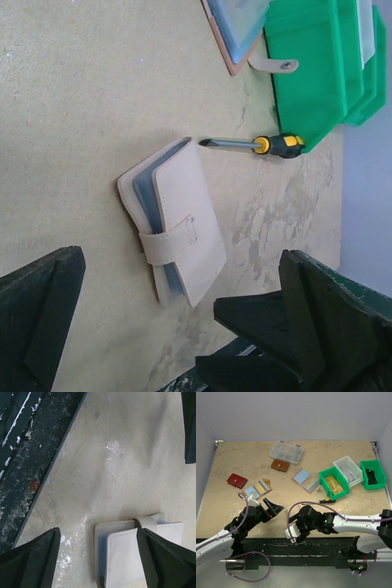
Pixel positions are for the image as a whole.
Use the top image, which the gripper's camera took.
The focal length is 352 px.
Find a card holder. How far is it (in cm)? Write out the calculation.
Location: (182, 219)
Opposite edges: (153, 153), (194, 306)
Span in the image = sqrt((194 - 153)^2 + (306 - 153)^2) = 158 px
True span: about 11.2 cm
Distance from the camera = focal length * true span / span in the image = 352 * 11.2 / 158 = 25.0 cm
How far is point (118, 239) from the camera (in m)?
0.23
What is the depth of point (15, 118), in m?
0.17
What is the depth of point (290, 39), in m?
0.38
